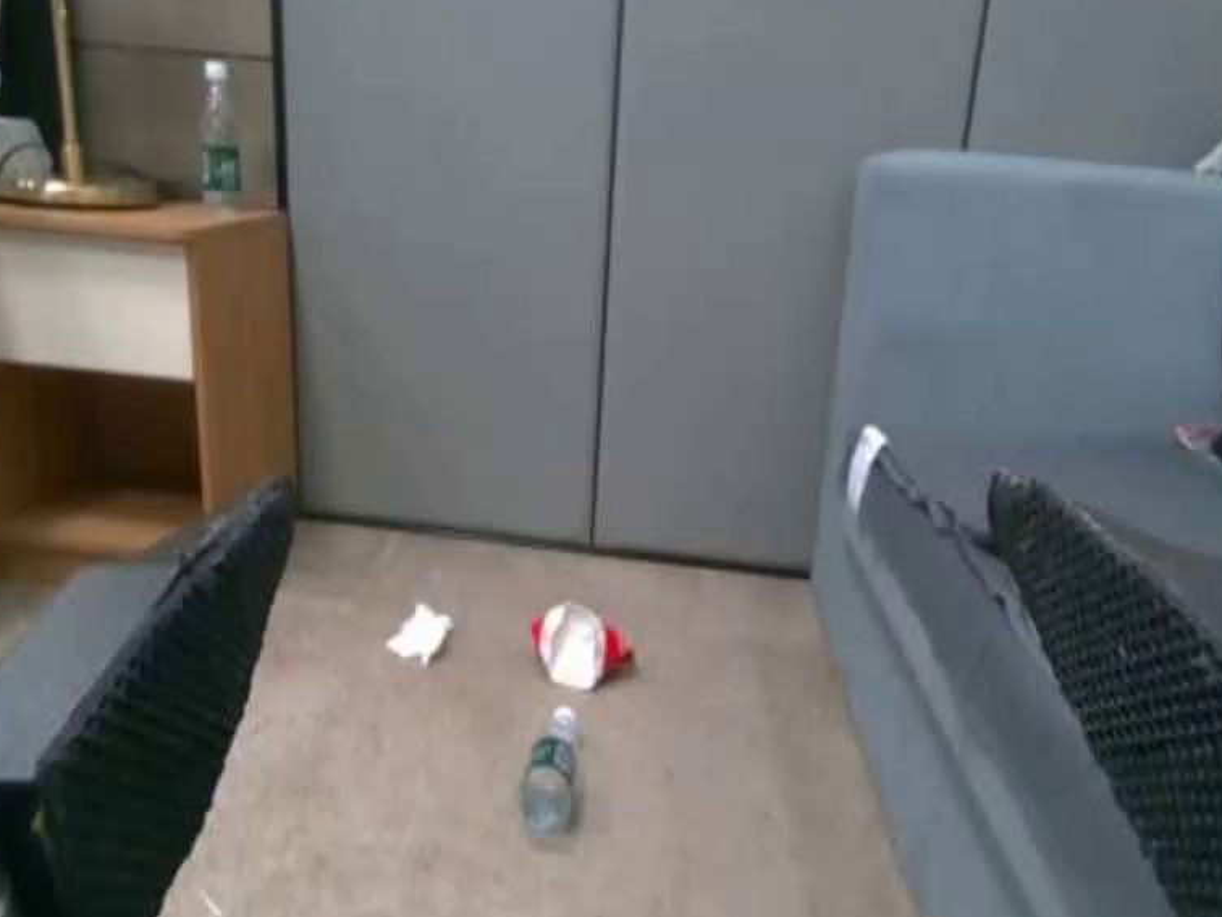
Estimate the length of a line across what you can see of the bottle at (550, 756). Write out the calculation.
True span: about 13.7 cm
Opposite edges: (546, 837), (553, 711)
Span in pixels = sqrt((553 - 546)^2 + (837 - 711)^2) = 126 px
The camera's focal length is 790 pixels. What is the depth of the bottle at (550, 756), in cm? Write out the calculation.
Distance = focal length * true span / span in pixels = 790 * 13.7 / 126 = 85.9 cm
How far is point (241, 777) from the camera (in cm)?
84.2
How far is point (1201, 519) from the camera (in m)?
0.777
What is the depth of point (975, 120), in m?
1.123
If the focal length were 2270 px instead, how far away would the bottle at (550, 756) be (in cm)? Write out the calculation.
Distance = focal length * true span / span in pixels = 2270 * 13.7 / 126 = 246.8 cm
